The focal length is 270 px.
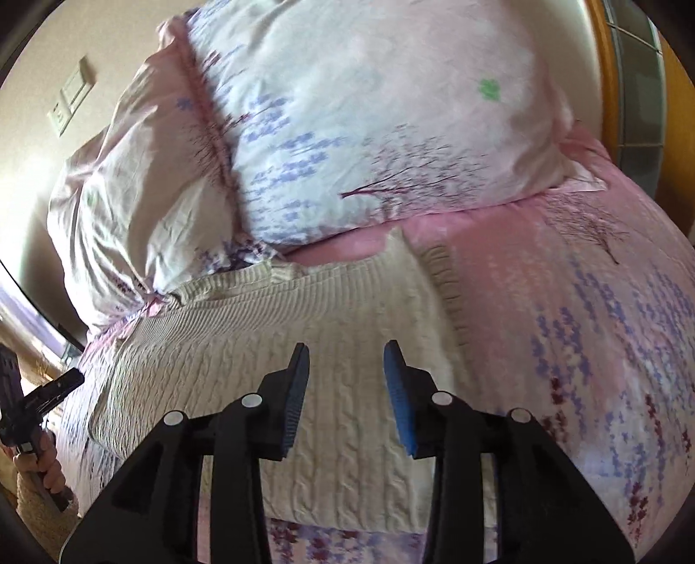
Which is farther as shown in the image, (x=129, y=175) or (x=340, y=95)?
(x=129, y=175)

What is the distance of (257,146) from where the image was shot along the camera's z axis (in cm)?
24.7

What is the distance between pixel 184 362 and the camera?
227mm

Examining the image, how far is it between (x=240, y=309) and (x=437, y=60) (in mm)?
322

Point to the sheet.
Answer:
[608, 326]

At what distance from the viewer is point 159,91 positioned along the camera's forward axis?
205mm

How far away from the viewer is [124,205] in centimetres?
24.2

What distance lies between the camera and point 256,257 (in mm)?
309

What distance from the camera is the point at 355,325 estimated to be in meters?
0.20

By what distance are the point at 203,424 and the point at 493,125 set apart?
0.29 meters

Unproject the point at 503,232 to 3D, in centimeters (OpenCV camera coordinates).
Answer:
(15.6, -4.9, 23.0)

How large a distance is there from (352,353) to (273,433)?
12.4cm

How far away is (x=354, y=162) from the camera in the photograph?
9.12 inches

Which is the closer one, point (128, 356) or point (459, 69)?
point (459, 69)

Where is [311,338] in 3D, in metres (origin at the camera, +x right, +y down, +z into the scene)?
(-0.028, 0.045, 0.207)

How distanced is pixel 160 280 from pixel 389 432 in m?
0.35

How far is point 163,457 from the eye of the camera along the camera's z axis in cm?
4.7

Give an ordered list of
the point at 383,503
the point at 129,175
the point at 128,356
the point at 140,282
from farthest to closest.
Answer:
the point at 140,282
the point at 128,356
the point at 129,175
the point at 383,503
